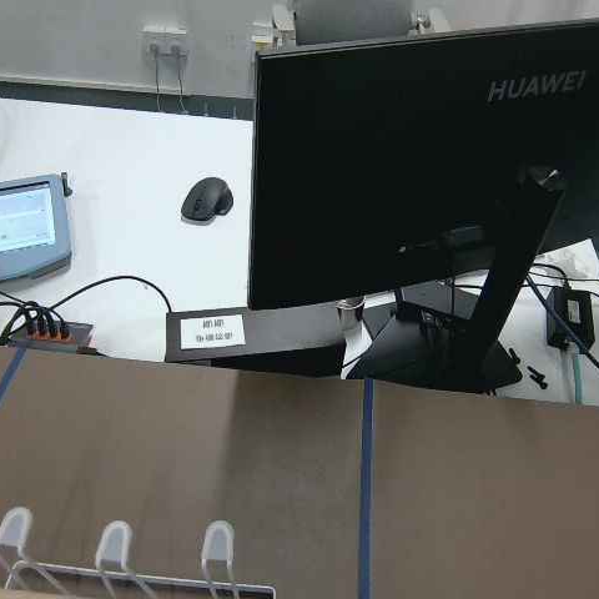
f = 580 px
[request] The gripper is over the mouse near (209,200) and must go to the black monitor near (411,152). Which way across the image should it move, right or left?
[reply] right
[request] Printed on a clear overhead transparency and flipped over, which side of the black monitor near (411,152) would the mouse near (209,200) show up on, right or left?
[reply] right
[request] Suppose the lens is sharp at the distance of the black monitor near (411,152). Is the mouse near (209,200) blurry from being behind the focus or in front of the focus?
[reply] behind the focus
